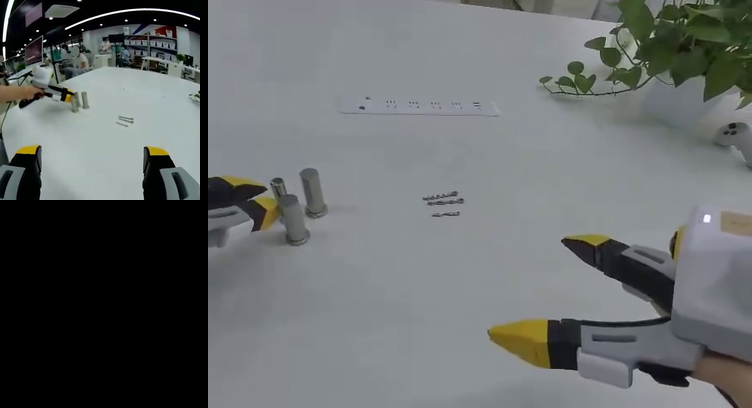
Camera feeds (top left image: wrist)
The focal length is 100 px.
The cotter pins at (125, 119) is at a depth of 31.4 centimetres.
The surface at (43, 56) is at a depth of 62.3 centimetres.
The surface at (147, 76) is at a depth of 77.1 centimetres.
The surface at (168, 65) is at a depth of 216.5 centimetres.
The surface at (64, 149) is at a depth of 22.0 centimetres.
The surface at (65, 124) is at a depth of 30.7 centimetres.
